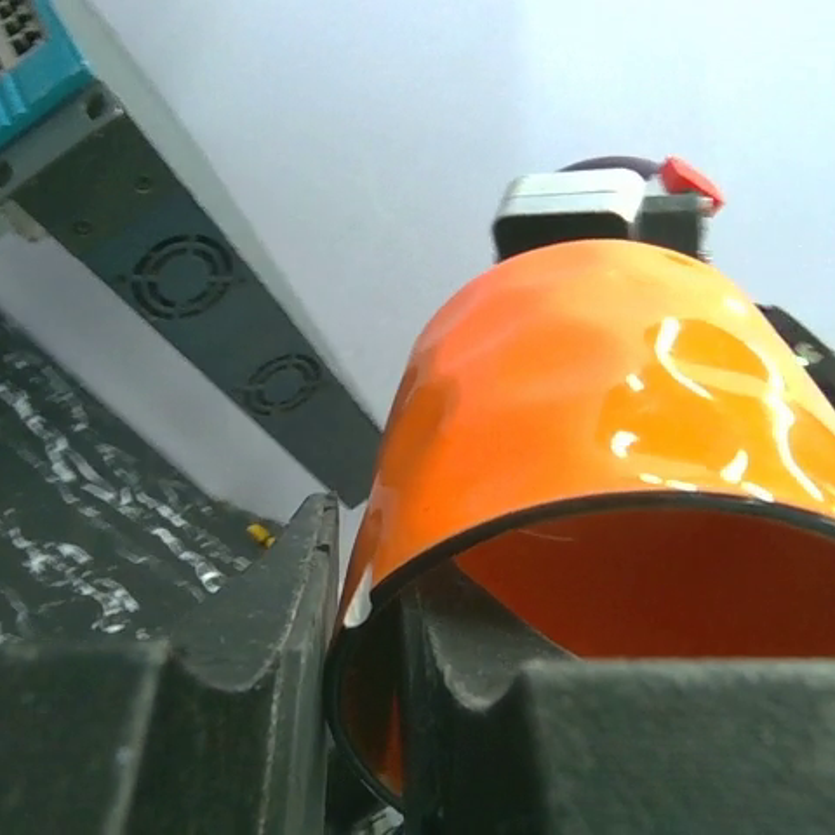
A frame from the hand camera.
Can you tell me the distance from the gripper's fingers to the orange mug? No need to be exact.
7 centimeters
